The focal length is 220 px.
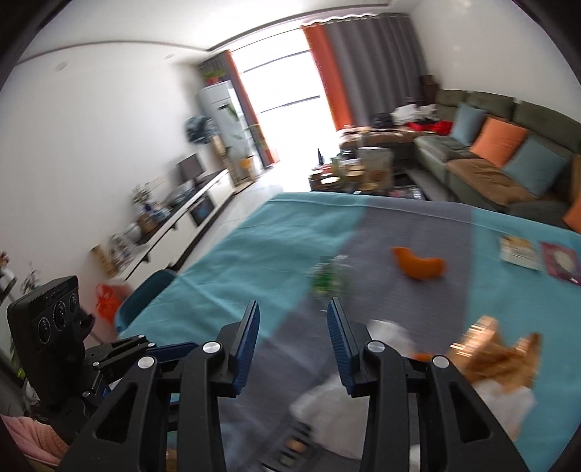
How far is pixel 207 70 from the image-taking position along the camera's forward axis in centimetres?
263.7

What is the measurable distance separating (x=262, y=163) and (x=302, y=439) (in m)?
3.875

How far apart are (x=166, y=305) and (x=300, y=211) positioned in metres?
0.271

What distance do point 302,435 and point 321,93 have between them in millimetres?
3784

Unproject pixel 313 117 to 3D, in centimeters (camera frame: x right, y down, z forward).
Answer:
(35.7, -228.4, 329.6)

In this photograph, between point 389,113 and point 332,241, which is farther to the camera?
point 389,113

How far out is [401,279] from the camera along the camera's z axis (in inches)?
8.52

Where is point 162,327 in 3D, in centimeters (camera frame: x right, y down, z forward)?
(-18.1, 10.5, 26.0)

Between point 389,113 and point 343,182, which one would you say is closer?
point 343,182

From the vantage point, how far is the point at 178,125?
234.1 cm

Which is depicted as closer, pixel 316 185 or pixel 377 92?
pixel 316 185

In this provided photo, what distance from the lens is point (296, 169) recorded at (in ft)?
10.133

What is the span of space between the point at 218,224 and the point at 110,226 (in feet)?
3.906

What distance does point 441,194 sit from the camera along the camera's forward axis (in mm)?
1531

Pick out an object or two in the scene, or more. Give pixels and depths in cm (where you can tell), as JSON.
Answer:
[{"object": "teal bin", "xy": [145, 294], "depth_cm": 47.4}, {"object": "orange peel", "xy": [419, 267], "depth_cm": 20.1}, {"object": "cluttered coffee table", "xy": [363, 171], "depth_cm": 96.6}, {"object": "white tissue", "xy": [385, 330]}]

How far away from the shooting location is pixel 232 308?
0.830 ft

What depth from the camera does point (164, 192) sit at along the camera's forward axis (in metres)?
2.126

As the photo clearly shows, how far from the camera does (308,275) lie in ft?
0.861
